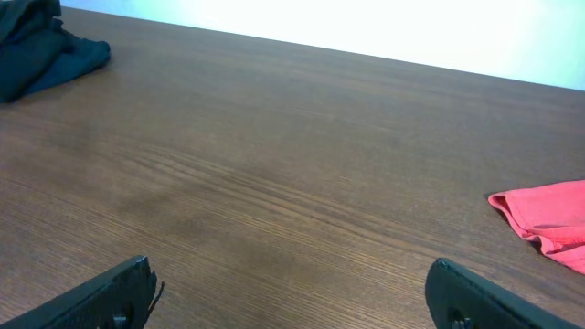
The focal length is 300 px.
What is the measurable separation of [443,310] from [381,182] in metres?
0.246

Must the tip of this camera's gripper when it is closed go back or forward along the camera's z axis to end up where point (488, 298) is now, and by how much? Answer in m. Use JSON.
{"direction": "back", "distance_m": 0.027}

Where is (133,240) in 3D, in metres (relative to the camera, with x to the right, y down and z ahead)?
(-0.139, 0.069, 0.263)

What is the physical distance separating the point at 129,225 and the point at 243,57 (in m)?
0.386

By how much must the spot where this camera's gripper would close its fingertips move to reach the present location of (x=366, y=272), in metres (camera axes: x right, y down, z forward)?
(0.064, 0.056, 0.151)

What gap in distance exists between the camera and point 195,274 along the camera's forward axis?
0.242 m

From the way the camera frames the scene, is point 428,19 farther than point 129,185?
Yes

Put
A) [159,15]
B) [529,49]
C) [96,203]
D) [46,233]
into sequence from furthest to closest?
[159,15] → [529,49] → [96,203] → [46,233]

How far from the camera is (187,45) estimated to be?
594 millimetres

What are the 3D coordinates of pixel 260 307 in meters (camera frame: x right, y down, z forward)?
(-0.023, 0.109, 0.223)

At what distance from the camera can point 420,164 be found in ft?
1.136

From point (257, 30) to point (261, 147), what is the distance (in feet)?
1.218

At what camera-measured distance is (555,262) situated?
257 millimetres

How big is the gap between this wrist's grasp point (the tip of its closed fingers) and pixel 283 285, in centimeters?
15.5

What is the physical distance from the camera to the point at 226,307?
22.3 cm

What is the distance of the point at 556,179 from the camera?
0.335 meters

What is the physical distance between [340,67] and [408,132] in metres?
0.205

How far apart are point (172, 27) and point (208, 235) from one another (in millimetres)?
572

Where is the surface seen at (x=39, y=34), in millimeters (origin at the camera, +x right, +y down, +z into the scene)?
(-383, -199, 451)

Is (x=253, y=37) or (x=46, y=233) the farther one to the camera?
(x=253, y=37)

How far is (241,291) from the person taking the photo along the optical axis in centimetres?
23.2

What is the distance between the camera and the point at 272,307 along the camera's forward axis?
224 mm

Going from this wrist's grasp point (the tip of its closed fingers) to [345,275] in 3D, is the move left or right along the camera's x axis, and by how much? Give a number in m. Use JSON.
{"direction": "right", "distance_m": 0.046}

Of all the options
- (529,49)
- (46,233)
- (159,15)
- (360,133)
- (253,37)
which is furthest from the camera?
(159,15)

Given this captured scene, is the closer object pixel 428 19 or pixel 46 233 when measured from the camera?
pixel 46 233

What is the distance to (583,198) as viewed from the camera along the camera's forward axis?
0.998 ft
